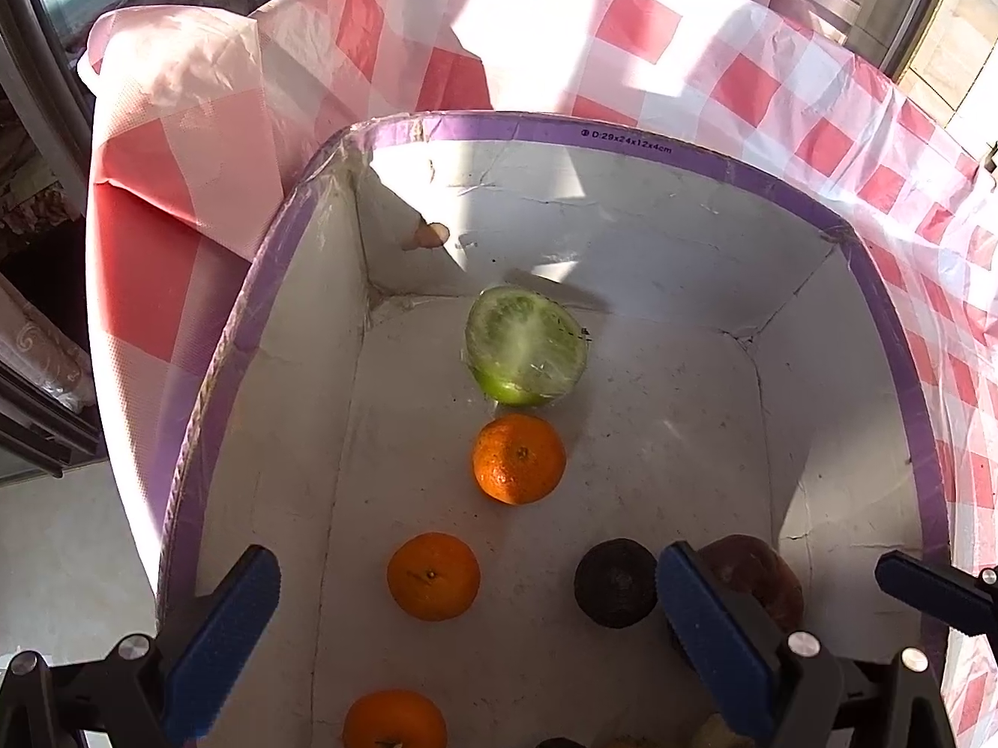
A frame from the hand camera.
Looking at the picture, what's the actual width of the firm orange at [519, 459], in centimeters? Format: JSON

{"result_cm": 4.1}

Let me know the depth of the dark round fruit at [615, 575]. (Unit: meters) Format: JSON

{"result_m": 0.185}

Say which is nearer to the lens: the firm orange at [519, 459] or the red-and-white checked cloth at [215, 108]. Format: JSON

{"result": "red-and-white checked cloth"}

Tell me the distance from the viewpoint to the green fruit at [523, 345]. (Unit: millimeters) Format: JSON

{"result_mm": 213}

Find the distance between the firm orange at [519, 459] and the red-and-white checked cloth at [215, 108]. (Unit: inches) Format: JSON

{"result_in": 6.8}

